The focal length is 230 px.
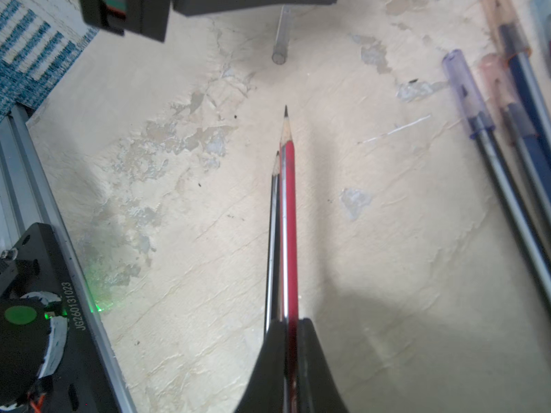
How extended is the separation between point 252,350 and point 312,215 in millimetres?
77

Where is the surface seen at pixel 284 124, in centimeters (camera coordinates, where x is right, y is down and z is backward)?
(0.7, -5.1, -15.5)

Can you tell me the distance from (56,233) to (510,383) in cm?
33.2

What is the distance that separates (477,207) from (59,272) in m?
0.294

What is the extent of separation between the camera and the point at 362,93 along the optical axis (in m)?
0.142

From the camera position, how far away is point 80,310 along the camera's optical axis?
7.52 inches

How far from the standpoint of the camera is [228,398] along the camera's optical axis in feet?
0.424

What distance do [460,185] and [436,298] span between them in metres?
0.053

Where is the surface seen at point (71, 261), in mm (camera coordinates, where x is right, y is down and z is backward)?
(-174, 44, -212)

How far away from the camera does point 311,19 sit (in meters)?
0.174

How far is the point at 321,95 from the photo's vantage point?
154 mm

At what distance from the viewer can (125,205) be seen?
0.202m

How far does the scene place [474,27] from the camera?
12.5cm

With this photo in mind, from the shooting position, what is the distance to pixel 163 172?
195 mm

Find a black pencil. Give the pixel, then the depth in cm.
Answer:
(274, 222), 13.7 cm

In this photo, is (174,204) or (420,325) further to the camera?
(174,204)

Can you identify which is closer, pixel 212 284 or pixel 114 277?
pixel 212 284
